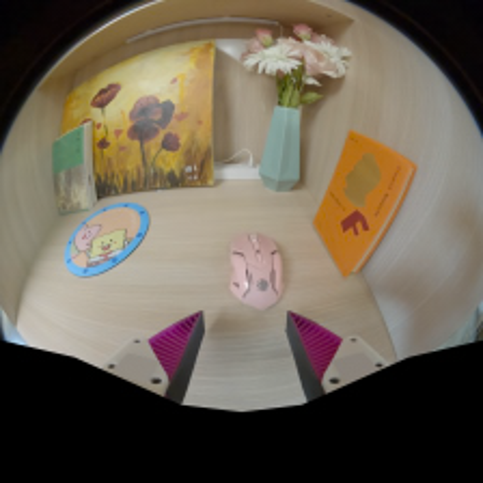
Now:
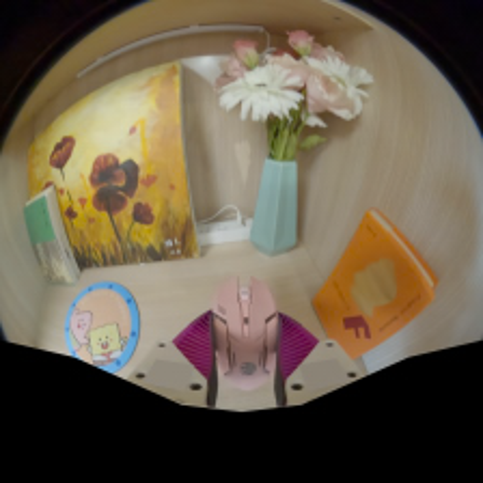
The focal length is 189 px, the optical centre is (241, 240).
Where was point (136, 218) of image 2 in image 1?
[164, 146]
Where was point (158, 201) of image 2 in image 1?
[186, 132]
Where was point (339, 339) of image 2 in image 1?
[339, 246]
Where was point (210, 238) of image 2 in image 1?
[224, 173]
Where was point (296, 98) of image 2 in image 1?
[297, 63]
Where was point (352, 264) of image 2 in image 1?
[343, 170]
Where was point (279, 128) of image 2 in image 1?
[286, 84]
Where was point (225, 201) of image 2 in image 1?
[240, 146]
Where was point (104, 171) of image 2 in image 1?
[144, 108]
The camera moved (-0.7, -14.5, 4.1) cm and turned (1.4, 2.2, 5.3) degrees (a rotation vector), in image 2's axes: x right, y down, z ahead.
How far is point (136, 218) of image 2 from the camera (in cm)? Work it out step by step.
Match in image 1: (164, 146)
Lens distortion: too large to triangulate
Depth ≈ 32.1 cm
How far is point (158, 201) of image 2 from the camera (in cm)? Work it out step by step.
Match in image 1: (186, 132)
Lens distortion: too large to triangulate
Depth ≈ 31.4 cm
